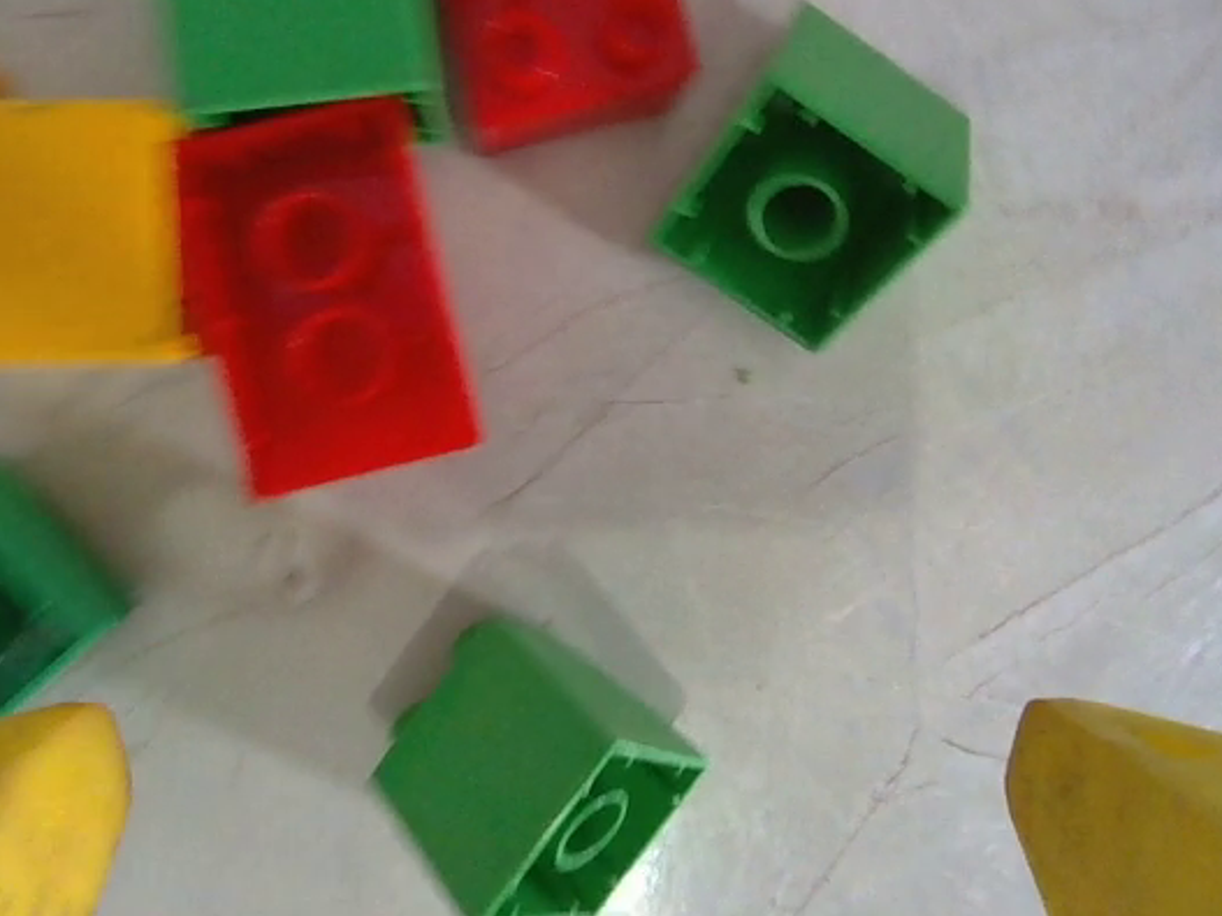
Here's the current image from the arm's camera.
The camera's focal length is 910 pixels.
Starting at the yellow brick near (1, 230) in the picture, which horizontal direction leads toward the red lego near (316, 295), left or right?
right
Would a left-to-right scan of this photo reach the green lego near (835, 175) before the red lego near (316, 295)?
no
An arrow drawn on the photo from the green lego near (835, 175) to the yellow brick near (1, 230) points which way horizontally, left or right?
left
